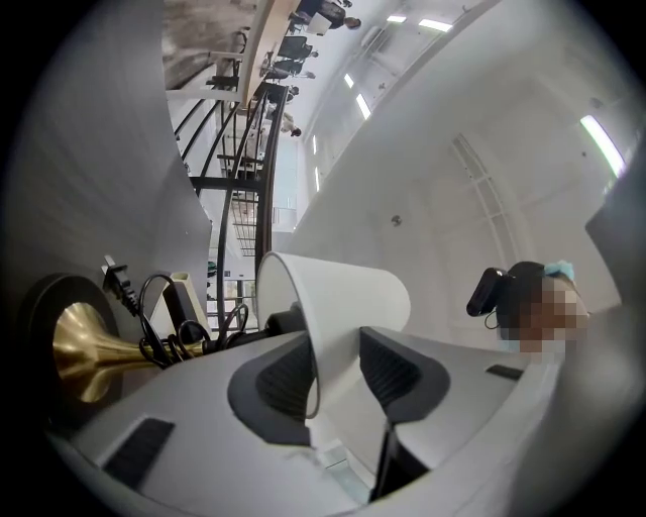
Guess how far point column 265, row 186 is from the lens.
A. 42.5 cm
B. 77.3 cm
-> B
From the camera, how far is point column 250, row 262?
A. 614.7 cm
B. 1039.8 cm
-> A
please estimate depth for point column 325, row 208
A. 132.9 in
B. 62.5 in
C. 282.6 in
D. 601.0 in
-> A
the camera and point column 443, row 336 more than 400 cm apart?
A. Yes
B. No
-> B
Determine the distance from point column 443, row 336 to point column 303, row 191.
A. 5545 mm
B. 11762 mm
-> A
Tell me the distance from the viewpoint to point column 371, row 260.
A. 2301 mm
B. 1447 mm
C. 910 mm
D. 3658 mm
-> D
